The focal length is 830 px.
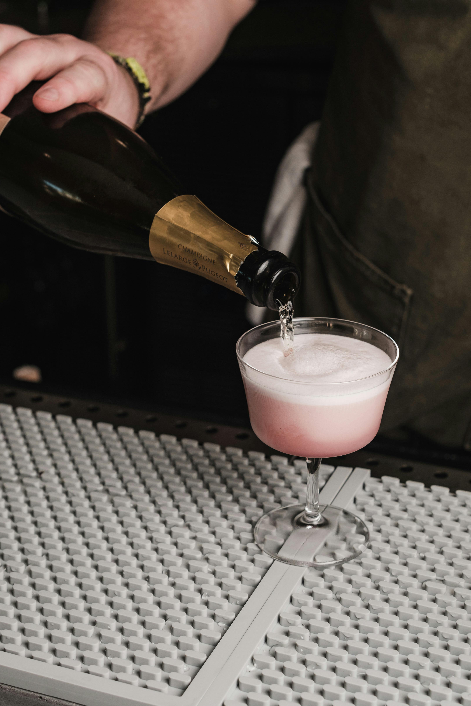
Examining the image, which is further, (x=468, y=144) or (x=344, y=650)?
(x=468, y=144)

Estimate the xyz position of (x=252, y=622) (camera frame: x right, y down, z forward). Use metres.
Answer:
(0.01, 0.19, 0.60)

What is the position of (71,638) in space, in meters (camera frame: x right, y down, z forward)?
(-0.12, 0.20, 0.59)

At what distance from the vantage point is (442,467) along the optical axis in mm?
832

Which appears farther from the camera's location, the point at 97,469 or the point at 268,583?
the point at 97,469

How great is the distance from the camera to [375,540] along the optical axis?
0.70 m

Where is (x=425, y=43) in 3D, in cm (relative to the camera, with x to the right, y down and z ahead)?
(24, -40, 107)

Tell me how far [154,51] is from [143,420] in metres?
0.59

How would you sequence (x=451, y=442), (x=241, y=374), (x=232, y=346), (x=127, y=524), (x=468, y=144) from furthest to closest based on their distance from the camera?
1. (x=232, y=346)
2. (x=451, y=442)
3. (x=468, y=144)
4. (x=241, y=374)
5. (x=127, y=524)

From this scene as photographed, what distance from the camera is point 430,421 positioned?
49.4 inches

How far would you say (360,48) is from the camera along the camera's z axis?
3.76ft

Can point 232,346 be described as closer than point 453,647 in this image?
No

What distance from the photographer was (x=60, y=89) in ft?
2.74

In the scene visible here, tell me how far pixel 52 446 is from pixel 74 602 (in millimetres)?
265

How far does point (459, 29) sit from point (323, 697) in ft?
2.75

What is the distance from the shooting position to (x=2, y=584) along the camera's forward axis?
65 centimetres

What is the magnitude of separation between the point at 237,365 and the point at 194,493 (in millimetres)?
1631

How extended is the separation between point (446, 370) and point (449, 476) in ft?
1.33

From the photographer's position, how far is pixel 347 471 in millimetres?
827

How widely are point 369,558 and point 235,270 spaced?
27cm

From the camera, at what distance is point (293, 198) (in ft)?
4.49

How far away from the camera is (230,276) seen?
2.41ft

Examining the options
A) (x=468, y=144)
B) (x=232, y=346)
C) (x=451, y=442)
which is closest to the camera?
(x=468, y=144)
